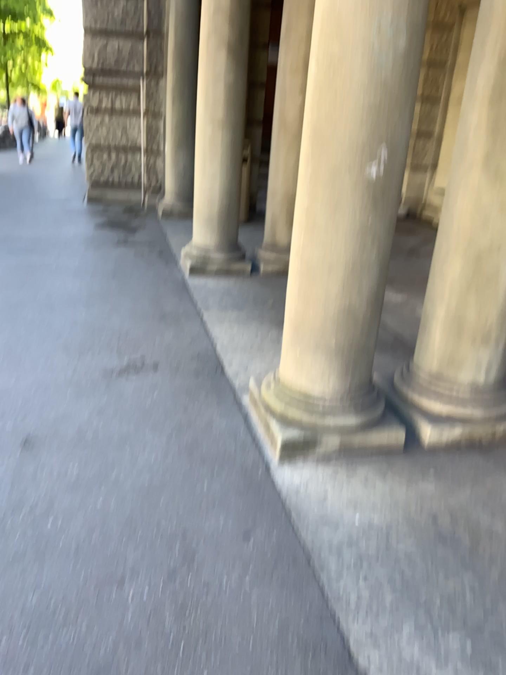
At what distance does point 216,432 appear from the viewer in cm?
259

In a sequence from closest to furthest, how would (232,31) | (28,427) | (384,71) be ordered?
(384,71) < (28,427) < (232,31)

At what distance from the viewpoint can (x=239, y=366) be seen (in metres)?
3.29

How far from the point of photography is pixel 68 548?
1.87m

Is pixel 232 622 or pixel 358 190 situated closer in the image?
pixel 232 622

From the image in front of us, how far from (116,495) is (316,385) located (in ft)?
3.03

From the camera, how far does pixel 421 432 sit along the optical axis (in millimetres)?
2553

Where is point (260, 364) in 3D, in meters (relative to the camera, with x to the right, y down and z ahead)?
(0.04, 0.17, 3.33)

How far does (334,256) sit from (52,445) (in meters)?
1.45

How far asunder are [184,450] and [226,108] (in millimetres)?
3329

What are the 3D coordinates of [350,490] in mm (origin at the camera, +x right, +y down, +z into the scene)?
(380, 611, 2223)

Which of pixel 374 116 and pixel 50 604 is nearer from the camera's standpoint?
pixel 50 604

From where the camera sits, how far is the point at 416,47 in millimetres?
1991

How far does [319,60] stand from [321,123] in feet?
0.71

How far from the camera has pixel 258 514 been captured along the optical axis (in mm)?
2061

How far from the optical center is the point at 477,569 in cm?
186

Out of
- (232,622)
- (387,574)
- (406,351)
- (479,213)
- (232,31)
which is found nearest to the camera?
(232,622)

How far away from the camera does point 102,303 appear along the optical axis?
4.21 m

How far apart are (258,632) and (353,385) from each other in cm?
113

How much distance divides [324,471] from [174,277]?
117 inches

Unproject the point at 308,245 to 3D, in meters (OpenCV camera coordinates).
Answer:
(0.21, -0.36, 2.23)

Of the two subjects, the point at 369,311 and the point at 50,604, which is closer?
the point at 50,604

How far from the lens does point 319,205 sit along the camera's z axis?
7.08 ft
